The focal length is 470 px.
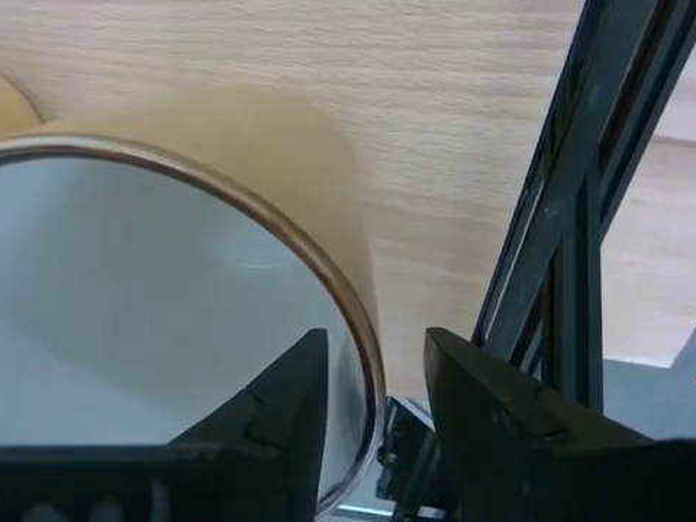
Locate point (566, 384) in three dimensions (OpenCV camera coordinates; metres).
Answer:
(0.100, 0.057, 0.219)

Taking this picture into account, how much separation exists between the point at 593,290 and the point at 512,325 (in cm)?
8.2

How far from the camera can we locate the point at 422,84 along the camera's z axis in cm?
17.2

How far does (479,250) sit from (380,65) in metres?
0.086

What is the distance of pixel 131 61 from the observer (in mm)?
174

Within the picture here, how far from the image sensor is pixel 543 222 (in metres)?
0.158

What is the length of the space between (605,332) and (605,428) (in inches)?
15.16

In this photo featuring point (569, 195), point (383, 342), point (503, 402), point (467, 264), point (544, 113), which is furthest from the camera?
point (383, 342)

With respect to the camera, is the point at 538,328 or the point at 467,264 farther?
the point at 538,328

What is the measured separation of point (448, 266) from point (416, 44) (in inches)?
3.59

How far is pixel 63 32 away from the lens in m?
0.171

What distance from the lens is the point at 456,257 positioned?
205mm

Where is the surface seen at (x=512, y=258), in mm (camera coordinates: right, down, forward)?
(60, -1, 173)

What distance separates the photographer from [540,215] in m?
0.157

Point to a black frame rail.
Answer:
(561, 261)

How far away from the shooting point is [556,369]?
225mm

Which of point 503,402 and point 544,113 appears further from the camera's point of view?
point 544,113

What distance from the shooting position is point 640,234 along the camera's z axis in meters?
0.352
